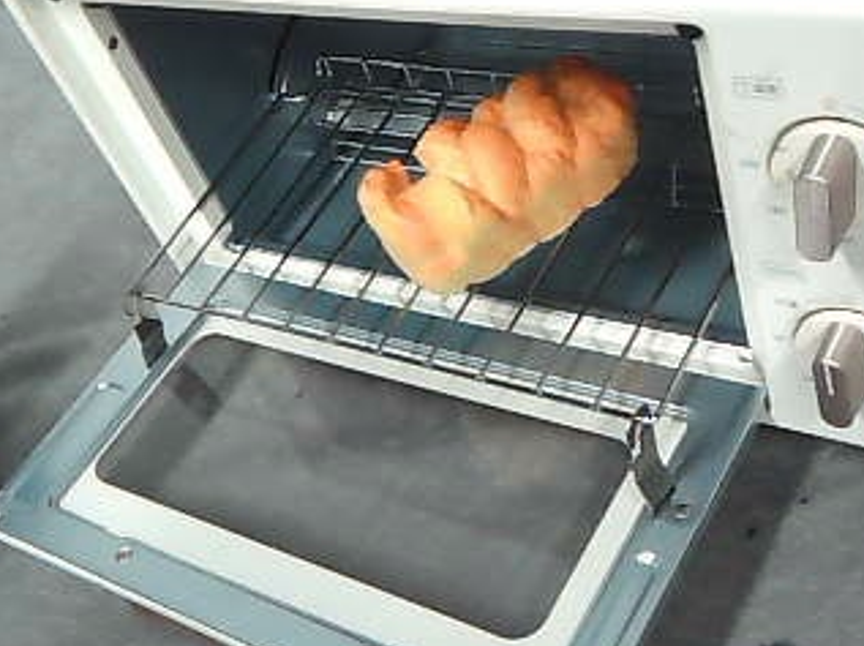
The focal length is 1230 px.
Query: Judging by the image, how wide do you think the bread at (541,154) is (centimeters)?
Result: 5.3 centimetres
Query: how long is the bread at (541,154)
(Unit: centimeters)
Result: 10.4 centimetres
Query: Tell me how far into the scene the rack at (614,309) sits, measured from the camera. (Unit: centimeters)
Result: 50.5 centimetres
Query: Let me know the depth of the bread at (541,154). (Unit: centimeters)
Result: 43.9 centimetres
